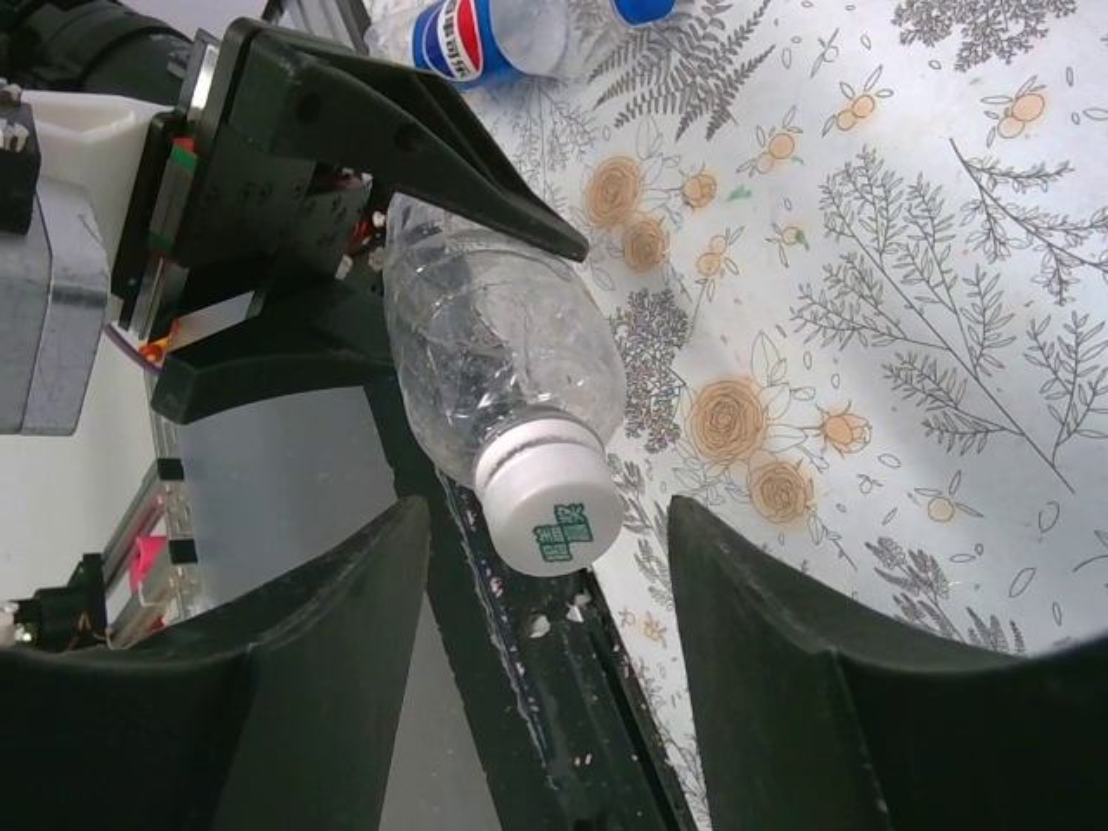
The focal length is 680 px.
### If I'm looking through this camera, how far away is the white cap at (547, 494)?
Approx. 140 mm.

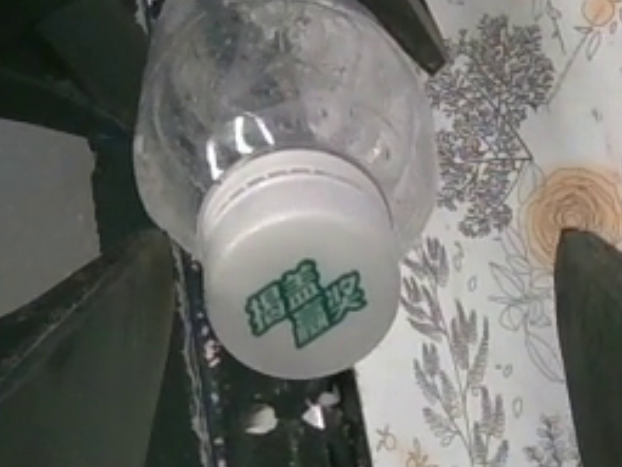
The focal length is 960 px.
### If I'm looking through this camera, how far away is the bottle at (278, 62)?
Approx. 189 mm.

